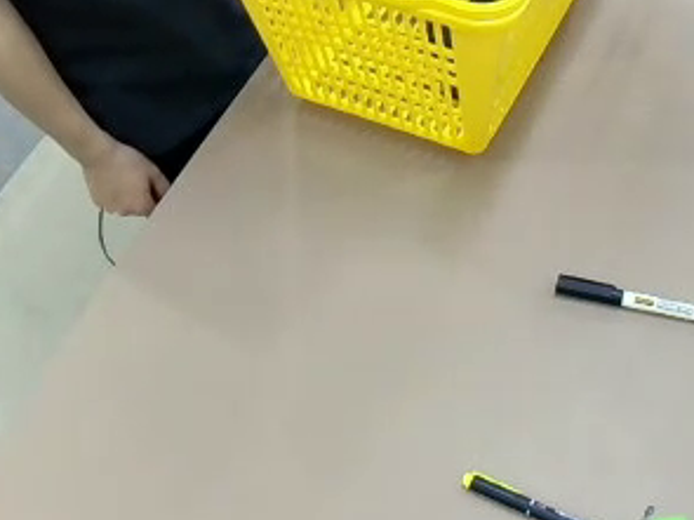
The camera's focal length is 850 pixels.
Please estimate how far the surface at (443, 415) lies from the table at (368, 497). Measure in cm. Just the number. 7.8
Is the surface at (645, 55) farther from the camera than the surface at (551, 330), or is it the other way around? surface at (645, 55)
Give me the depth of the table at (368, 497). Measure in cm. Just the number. 55.2
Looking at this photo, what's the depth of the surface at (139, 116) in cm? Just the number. 89.4
